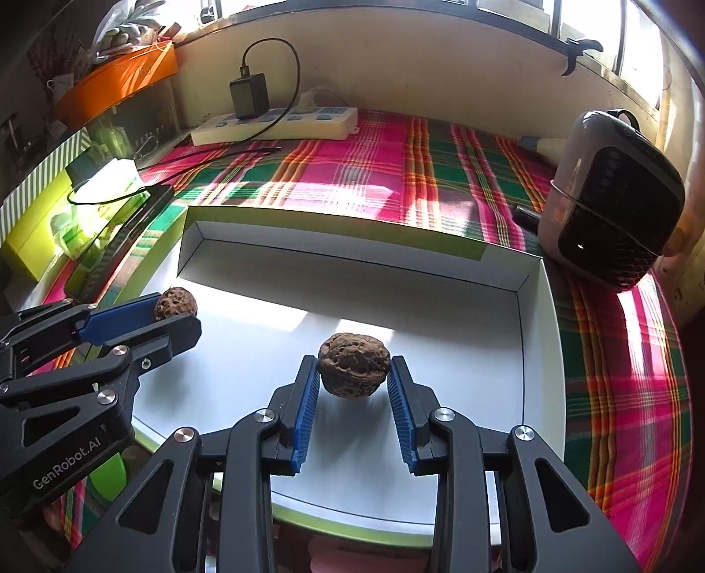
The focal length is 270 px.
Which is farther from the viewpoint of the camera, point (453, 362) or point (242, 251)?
point (242, 251)

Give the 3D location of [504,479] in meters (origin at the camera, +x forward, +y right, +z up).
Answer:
(0.059, 0.047, -0.056)

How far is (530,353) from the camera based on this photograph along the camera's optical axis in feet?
0.407

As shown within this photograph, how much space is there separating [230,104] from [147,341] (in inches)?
19.38

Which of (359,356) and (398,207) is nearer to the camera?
(359,356)

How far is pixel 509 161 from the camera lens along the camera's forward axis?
284 mm

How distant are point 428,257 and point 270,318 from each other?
9.8 cm

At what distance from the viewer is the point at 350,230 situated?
6.05 inches

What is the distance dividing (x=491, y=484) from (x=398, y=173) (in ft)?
0.852

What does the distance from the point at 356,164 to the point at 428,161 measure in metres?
0.082

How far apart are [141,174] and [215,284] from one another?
1.060ft

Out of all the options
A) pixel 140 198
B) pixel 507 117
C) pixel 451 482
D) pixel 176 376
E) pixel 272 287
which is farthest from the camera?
pixel 507 117

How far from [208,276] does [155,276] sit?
3.9cm

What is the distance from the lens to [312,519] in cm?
7.3

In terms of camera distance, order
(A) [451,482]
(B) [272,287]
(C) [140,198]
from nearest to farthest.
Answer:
(A) [451,482] < (B) [272,287] < (C) [140,198]

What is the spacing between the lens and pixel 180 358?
13.5 cm

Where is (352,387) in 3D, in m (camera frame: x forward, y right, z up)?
(0.106, 0.001, -0.037)

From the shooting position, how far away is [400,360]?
10.8 centimetres

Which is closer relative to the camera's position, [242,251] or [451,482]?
[451,482]

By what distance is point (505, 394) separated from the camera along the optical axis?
0.396 ft

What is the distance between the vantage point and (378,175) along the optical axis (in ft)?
0.787

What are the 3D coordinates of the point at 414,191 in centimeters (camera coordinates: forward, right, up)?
(22.6, 5.8, 9.4)

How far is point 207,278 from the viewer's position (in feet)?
0.551
